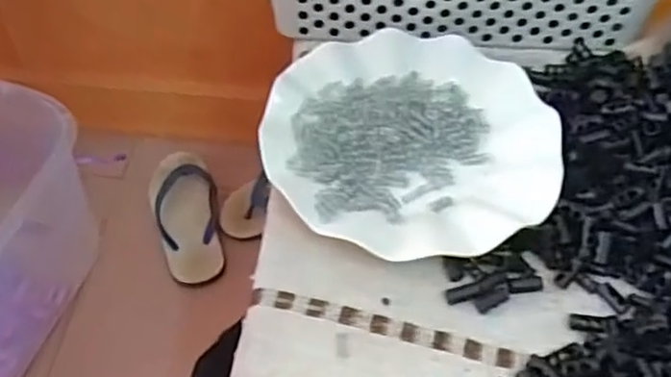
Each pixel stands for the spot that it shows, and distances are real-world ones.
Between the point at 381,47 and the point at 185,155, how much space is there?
2.012ft

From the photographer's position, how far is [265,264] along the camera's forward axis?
38.8 cm

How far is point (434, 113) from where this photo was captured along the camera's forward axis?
1.444 feet

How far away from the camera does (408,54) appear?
1.544ft

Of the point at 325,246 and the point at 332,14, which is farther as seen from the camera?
the point at 332,14

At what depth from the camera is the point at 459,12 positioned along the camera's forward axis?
1.540 feet

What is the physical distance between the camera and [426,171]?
42.3cm

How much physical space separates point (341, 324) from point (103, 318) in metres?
0.633

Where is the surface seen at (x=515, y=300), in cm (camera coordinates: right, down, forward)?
(10.0, 6.2, 37.1)

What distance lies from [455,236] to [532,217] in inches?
1.83

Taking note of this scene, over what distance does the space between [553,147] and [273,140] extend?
0.174 meters

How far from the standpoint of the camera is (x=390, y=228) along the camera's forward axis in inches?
15.18

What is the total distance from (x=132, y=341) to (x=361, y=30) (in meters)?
0.589

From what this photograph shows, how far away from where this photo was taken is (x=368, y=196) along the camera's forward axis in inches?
15.90

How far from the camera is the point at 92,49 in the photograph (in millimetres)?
913

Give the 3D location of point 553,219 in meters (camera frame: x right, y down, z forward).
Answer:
(0.125, 0.018, 0.383)

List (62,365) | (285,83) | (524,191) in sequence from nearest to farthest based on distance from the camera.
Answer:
(524,191)
(285,83)
(62,365)

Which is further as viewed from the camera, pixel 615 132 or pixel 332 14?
pixel 332 14

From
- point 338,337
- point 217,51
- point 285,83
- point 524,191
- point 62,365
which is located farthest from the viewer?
point 217,51

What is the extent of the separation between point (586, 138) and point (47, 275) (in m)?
0.739

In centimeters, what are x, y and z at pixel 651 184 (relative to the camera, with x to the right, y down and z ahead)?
(18.7, -0.3, 39.3)

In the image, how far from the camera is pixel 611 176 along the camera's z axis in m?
0.399
